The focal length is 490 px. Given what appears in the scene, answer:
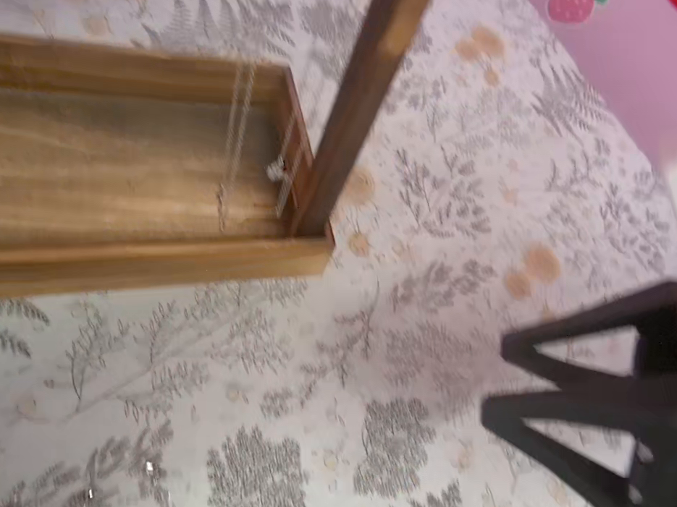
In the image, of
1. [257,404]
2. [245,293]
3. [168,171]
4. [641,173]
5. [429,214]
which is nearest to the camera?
[257,404]

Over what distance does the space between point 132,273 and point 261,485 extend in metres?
0.14

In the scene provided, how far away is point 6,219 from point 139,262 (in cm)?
8.8

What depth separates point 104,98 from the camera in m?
0.37

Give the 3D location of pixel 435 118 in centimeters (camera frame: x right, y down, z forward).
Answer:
(9.0, -11.4, 46.5)

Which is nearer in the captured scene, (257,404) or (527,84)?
(257,404)

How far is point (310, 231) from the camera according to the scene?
333 millimetres

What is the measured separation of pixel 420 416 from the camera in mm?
319

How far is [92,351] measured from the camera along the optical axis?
11.22 inches

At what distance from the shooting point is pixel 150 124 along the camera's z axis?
0.37 meters

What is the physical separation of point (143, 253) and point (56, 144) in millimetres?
112

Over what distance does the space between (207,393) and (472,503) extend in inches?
7.24

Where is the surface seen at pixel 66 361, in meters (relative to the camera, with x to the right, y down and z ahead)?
(-0.154, 0.059, 0.279)

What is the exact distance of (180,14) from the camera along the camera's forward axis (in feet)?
1.42

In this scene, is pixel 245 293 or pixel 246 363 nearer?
pixel 246 363

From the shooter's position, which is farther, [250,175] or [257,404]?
[250,175]

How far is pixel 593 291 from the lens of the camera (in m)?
0.42

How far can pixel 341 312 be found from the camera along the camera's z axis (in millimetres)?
341

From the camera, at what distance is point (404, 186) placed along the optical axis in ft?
1.36

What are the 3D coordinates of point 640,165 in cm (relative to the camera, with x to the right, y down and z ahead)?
(33.2, -8.8, 53.2)

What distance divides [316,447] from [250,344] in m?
0.07

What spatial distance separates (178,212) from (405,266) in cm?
16.7

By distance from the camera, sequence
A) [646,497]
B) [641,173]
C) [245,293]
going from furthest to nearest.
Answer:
[641,173] > [245,293] > [646,497]
